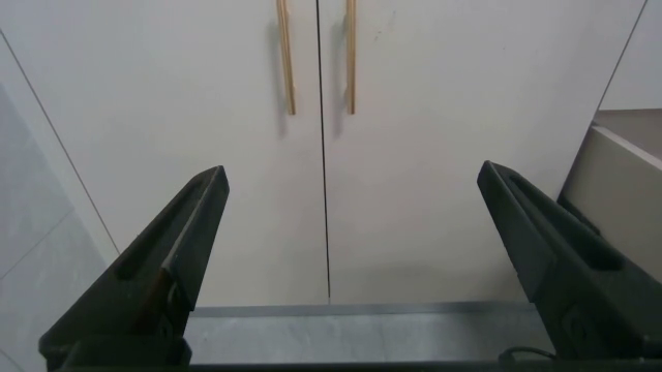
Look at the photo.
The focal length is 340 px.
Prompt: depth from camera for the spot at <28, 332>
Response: ~48.4 cm

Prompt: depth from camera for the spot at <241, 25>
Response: ~40.0 cm

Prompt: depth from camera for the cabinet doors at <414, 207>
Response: ~55.7 cm

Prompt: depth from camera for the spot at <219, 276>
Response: ~65.4 cm

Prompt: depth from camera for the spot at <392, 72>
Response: ~43.2 cm

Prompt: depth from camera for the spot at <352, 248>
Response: ~60.7 cm

